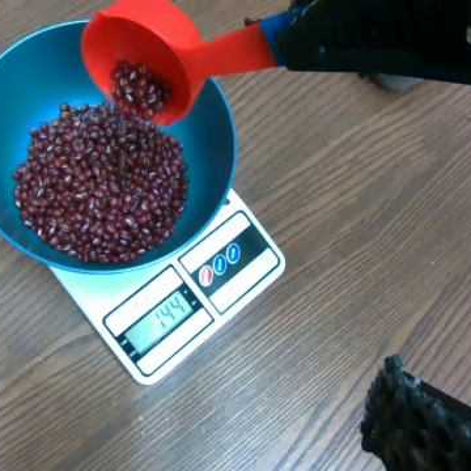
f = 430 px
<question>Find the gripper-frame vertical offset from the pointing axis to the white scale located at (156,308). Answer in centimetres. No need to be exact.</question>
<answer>The gripper should go 12 centimetres down.</answer>
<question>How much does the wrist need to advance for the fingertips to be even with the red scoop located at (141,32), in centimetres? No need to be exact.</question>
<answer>14 centimetres.</answer>
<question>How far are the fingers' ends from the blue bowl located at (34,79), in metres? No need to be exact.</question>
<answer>Looks like 0.26 metres.</answer>
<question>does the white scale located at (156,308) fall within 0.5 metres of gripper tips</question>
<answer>yes</answer>
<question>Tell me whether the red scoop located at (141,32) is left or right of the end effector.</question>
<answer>Left, that's it.</answer>
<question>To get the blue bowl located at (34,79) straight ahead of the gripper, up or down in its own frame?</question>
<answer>It's up.</answer>
